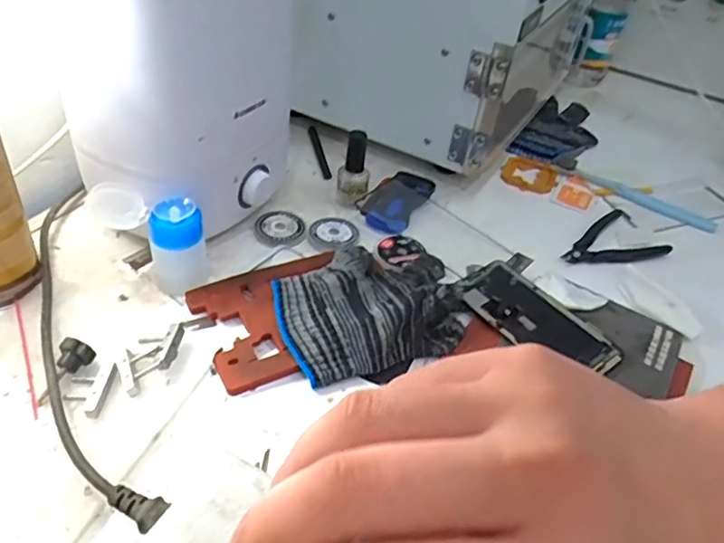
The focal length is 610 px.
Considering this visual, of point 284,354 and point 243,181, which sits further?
point 243,181

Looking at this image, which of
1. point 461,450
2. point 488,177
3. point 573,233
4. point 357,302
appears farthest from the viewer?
point 488,177

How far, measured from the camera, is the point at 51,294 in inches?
18.97

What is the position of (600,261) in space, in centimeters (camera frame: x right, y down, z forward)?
(23.0, -1.0, 59.0)

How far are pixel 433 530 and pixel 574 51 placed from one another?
2.750ft

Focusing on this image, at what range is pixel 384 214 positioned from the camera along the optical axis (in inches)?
24.08

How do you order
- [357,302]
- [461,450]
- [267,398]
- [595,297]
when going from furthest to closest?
[595,297] → [357,302] → [267,398] → [461,450]

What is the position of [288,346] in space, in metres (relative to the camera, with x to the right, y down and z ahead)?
(-0.056, 0.056, 0.460)

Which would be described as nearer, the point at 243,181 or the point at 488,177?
the point at 243,181

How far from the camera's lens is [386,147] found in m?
0.680

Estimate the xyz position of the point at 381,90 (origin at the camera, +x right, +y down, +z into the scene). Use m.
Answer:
(0.021, -0.192, 0.645)

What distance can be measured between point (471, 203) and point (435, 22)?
18.3 cm

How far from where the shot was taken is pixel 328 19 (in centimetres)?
62.6

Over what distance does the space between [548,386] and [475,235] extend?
1.517 ft

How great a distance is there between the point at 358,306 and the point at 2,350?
0.856 ft

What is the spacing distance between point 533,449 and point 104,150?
438 mm

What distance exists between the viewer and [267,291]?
496 millimetres

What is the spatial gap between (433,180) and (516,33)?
18.0 centimetres

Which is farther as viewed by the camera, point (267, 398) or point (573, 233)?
point (573, 233)

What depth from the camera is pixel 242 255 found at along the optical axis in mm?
553

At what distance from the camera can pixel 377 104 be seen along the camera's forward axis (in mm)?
657

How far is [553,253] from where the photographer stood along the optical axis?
0.595 metres

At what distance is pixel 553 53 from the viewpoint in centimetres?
83.5
